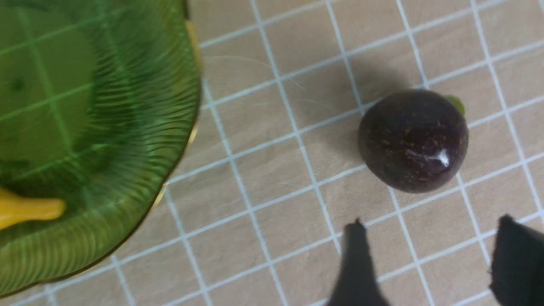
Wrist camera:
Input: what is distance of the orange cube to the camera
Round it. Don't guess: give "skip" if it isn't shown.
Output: skip
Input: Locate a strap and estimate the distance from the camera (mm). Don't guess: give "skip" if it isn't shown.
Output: skip
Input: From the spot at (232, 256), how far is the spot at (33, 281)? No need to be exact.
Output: 127 mm.
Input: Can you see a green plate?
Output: Yes.
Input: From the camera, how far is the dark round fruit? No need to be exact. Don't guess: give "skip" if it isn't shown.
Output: 228 mm.
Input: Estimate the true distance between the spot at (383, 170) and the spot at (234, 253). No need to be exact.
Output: 125 mm.
